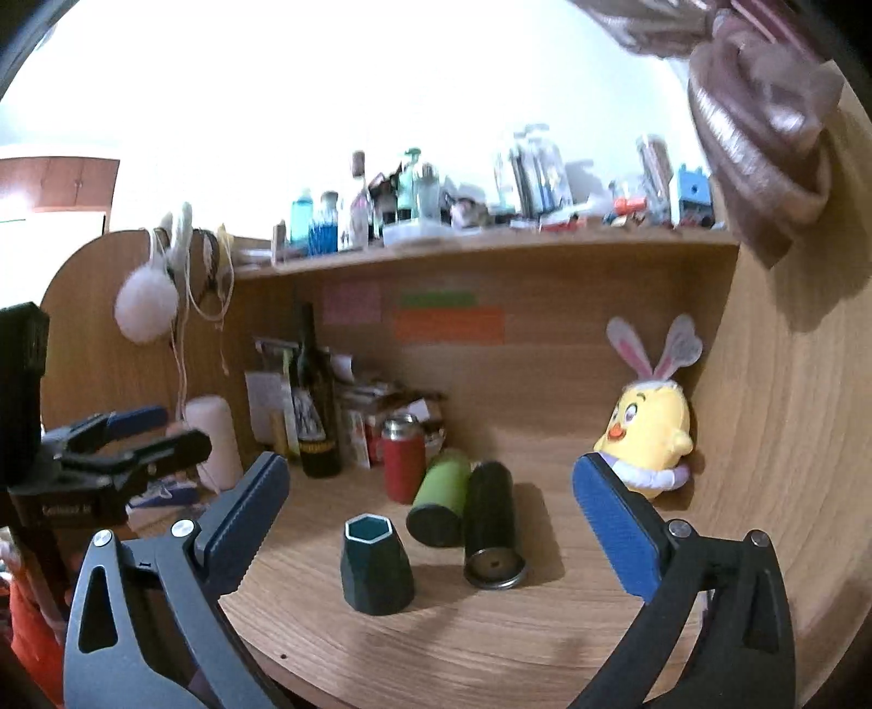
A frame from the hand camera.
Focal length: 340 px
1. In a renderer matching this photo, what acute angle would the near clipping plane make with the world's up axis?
8°
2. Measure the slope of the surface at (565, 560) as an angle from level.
0°
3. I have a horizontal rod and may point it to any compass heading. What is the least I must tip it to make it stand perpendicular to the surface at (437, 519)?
4°
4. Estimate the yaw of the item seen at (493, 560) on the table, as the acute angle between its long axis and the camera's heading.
4°
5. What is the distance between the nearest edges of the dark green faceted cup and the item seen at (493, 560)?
5 cm
